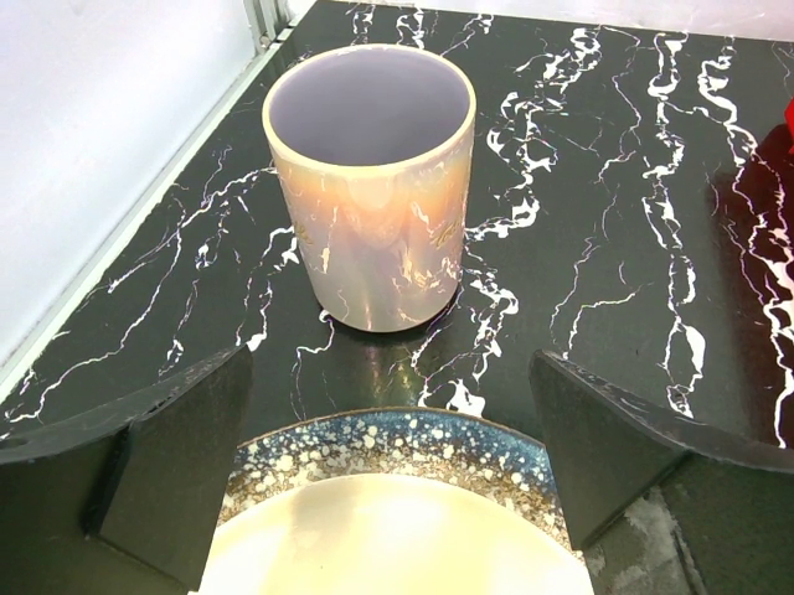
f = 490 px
<question>in the photo, does the speckled grey plate at (455, 449) have to go down or up to get to the mauve cup?
A) up
B) down</question>
<answer>A)</answer>
<question>To reach the pale cream plate at (379, 533) in this image, which way should the mauve cup go vertically?
A) up
B) down</question>
<answer>B)</answer>
<question>Quick one: left or right to back the gripper off from the speckled grey plate at (455, 449)?
A) left
B) right</question>
<answer>A)</answer>
<question>Should the gripper move to the right or to the left in order to pull away from the mauve cup?
A) left
B) right</question>
<answer>B)</answer>
<question>If the camera-carrying gripper advances 6.4 centimeters, do the fingertips stop short of the point even with the mauve cup?
A) Yes
B) No</question>
<answer>A)</answer>
